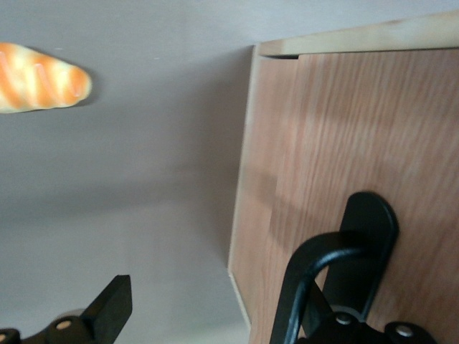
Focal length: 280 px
From the gripper's perspective, how far above or below its aim is the striped orange bread roll? (Unit: cm) -> up 12.3 centimeters
How much farther forward along the tool axis is the striped orange bread roll than the fingertips? (Unit: cm) -> 12.0 centimeters
Exercise: find the lateral displacement from the fingertips to the striped orange bread roll. (Unit: cm) -> left 17.0 centimeters
